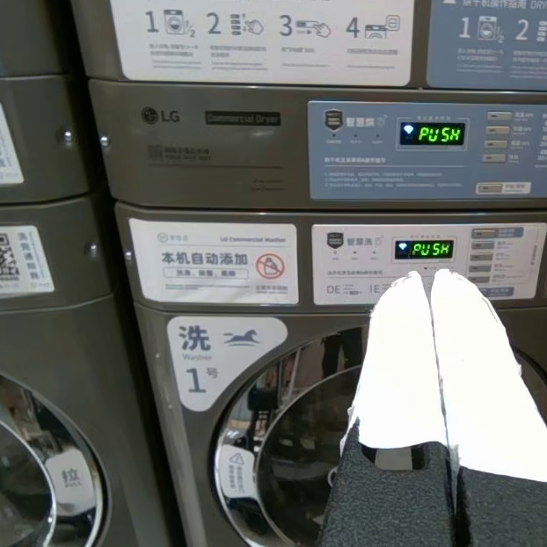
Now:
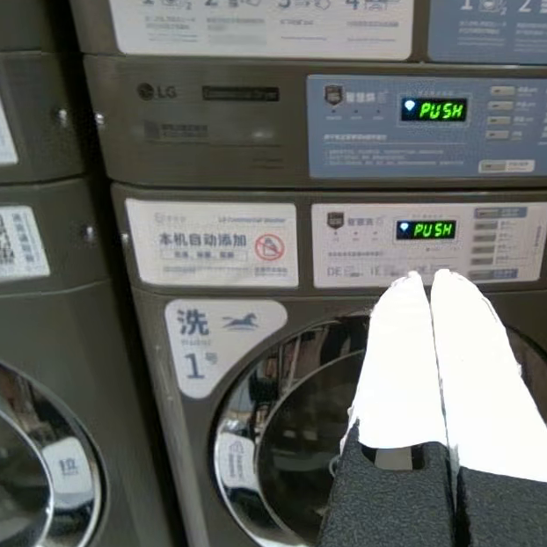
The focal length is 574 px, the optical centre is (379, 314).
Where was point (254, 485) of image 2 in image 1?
[253, 494]
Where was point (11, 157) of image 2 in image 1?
[17, 178]
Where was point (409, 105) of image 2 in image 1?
[408, 129]
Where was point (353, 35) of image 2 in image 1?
[354, 62]
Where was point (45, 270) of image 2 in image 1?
[49, 287]
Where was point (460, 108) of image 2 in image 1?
[458, 132]
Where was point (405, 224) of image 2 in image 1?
[404, 244]
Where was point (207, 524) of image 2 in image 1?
[207, 531]
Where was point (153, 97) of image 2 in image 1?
[157, 121]
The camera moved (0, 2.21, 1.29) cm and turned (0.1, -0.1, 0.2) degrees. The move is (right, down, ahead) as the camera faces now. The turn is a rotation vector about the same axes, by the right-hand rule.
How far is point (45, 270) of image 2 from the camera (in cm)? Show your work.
Match in image 1: (49, 287)
Lens distortion: small
Corrected for the turn = (49, 287) rotated by (-0.1, 0.1, -0.2) degrees = (50, 289)
Shift in y = 289 - 270 = 19 px
Pixels from centre = 289 - 314 = -25 px
Depth = (focal length * move down - pixels from centre * move ahead) / shift = (574 * 2.21 - (-25) * 1.29) / 19 = (1268.54 - (-32.25)) / 19 = 1300.79 / 19 = 68.5 cm
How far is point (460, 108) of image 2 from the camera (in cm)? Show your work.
Match in image 1: (458, 132)
Lens distortion: small
Corrected for the turn = (458, 132) rotated by (-0.1, 0.1, -0.2) degrees = (458, 133)
Shift in y = 133 - 108 = 25 px
Pixels from centre = 133 - 314 = -181 px
Depth = (focal length * move down - pixels from centre * move ahead) / shift = (574 * 2.21 - (-181) * 1.29) / 25 = (1268.54 - (-233.49)) / 25 = 1502.03 / 25 = 60.1 cm
